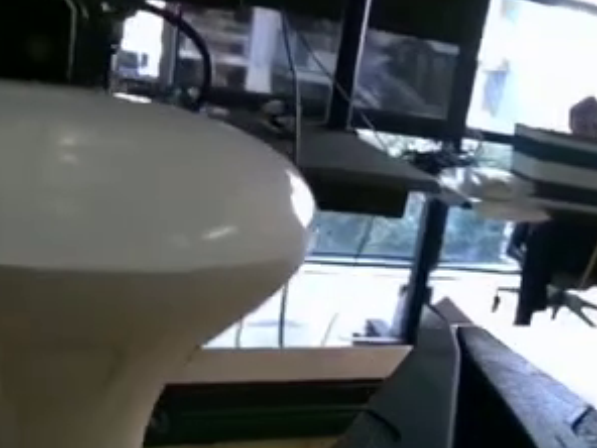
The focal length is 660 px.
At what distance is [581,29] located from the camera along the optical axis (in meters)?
3.465

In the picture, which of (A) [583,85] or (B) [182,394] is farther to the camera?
(A) [583,85]

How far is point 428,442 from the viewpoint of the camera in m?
0.064

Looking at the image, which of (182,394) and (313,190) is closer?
(182,394)

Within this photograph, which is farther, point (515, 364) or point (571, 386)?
point (571, 386)

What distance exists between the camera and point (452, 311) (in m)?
2.682

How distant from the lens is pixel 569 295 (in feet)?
9.126

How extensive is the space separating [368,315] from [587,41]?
2076 mm

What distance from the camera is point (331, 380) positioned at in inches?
26.70

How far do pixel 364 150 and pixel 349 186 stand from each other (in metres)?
0.245

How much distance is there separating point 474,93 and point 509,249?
927 millimetres

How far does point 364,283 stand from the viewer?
3.056 metres

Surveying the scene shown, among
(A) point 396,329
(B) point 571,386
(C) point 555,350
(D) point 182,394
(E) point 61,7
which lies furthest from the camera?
(A) point 396,329

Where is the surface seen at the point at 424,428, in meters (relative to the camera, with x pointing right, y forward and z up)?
(0.013, 0.067, -0.022)

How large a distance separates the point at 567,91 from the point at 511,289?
3.939 feet

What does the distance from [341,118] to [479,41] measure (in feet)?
7.510

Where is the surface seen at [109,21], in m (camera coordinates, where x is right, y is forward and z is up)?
(-0.076, 0.287, 0.084)

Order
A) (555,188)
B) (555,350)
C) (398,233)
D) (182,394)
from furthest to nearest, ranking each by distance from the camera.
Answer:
(398,233), (555,188), (555,350), (182,394)

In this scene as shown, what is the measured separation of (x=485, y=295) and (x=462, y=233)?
354 mm

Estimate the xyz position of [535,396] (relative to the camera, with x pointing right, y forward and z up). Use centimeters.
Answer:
(2.8, 7.3, -2.0)

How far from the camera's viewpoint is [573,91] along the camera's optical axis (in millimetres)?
3545

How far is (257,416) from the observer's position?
0.599 metres

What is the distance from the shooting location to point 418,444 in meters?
0.064
